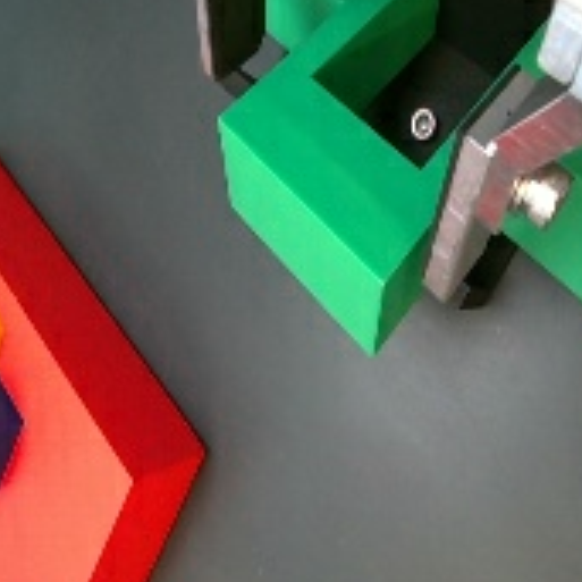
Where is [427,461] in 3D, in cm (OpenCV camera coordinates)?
(5.5, 5.1, 21.6)

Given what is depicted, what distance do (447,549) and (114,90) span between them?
0.25 m

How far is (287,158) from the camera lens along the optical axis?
0.14 metres

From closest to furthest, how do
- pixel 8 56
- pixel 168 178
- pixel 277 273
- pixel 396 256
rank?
pixel 396 256 → pixel 277 273 → pixel 168 178 → pixel 8 56

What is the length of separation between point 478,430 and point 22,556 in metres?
0.21

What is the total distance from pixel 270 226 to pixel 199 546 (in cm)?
15.8

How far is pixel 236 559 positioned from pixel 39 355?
0.12 m

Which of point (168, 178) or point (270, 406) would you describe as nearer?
point (270, 406)

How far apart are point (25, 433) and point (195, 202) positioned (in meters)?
0.12

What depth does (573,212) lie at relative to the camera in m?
0.15

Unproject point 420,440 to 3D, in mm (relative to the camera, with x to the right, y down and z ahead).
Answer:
(52, 45, 218)

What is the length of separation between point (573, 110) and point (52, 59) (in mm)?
316

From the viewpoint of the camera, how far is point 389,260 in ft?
0.43

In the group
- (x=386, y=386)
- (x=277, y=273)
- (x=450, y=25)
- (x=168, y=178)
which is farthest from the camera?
(x=168, y=178)

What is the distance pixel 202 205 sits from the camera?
271 mm

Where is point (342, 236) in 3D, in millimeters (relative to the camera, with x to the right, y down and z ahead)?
(13, -10, 134)

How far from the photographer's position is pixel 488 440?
206mm

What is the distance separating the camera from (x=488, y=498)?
0.20 meters

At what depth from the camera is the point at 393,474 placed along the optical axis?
0.22 metres

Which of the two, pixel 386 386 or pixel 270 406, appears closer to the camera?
pixel 386 386

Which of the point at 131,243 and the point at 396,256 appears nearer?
the point at 396,256

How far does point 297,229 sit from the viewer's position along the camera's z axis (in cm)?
14.8

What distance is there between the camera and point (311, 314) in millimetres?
241
